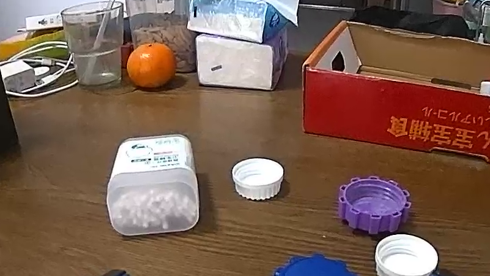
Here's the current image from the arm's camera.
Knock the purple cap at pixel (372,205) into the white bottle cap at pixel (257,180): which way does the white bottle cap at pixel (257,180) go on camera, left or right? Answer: Left
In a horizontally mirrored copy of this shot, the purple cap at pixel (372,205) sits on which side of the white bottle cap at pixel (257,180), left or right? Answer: Left
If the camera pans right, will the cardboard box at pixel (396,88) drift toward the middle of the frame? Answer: Yes
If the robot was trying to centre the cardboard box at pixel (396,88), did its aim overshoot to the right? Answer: No
